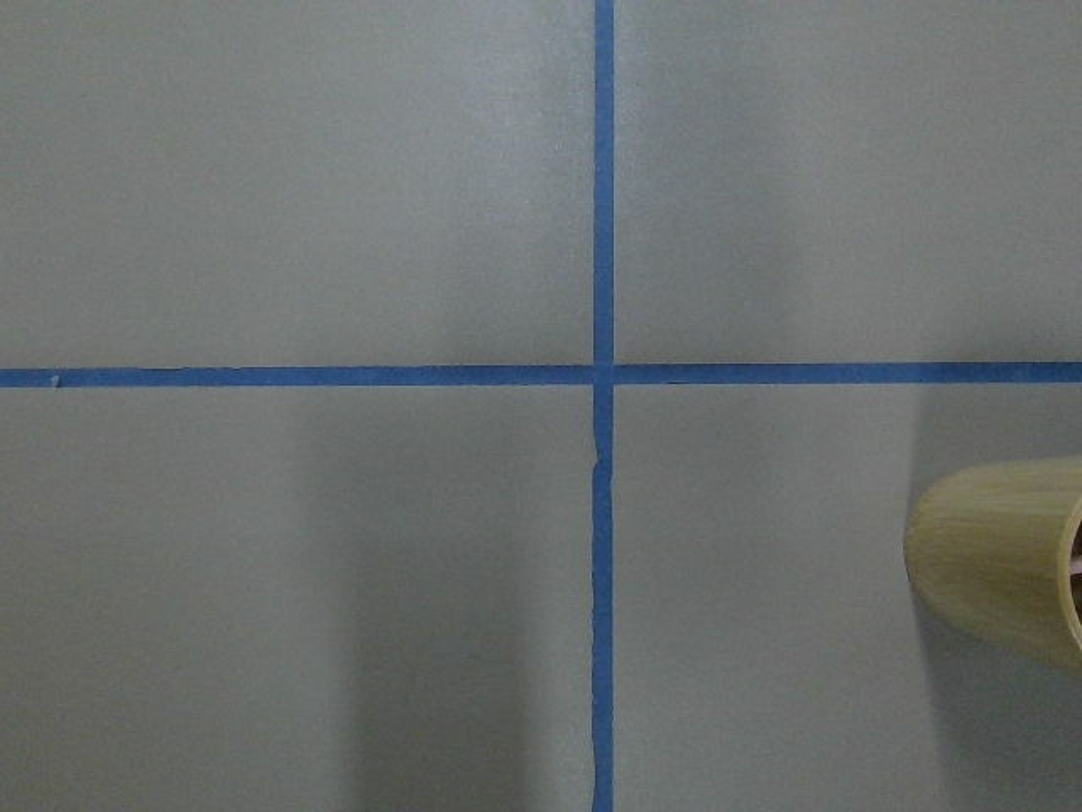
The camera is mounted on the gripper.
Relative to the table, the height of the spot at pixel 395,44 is 0.000m.
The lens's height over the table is 0.390m.
